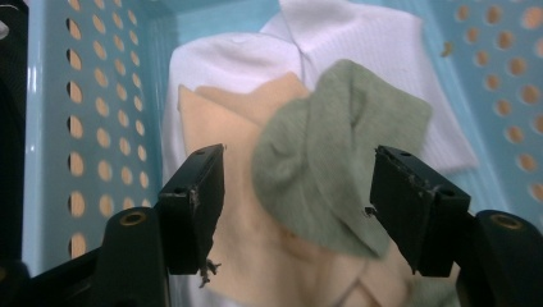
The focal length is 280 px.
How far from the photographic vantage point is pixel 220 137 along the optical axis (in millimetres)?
137

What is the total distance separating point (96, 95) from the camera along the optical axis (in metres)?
0.123

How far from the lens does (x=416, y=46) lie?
0.170 m

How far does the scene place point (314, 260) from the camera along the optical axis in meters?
0.139

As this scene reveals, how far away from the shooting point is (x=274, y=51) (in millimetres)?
170

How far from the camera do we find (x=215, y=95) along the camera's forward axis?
16.2 cm

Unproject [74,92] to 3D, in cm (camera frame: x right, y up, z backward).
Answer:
(-7.9, 2.4, -11.1)

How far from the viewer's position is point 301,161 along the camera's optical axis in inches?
5.19

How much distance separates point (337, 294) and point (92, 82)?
14.8 centimetres

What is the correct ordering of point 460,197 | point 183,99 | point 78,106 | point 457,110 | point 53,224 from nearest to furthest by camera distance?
point 460,197 < point 53,224 < point 78,106 < point 183,99 < point 457,110

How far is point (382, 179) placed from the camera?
3.49 inches

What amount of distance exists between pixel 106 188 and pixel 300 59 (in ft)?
0.414

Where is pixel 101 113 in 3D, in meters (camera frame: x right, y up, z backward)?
(-0.076, 0.018, -0.125)

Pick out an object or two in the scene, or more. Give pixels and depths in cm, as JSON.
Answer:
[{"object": "green cloth", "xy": [340, 154], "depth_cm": 12.5}, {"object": "peach cloth", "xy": [237, 109], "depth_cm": 15.4}, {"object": "white cloth", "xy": [359, 32], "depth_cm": 17.2}, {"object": "blue basket", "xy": [77, 128], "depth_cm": 10.8}]

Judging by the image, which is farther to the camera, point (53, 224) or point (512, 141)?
point (512, 141)

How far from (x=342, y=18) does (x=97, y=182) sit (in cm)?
16.2

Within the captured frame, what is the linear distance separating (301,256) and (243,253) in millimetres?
30

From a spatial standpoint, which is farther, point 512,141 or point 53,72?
point 512,141
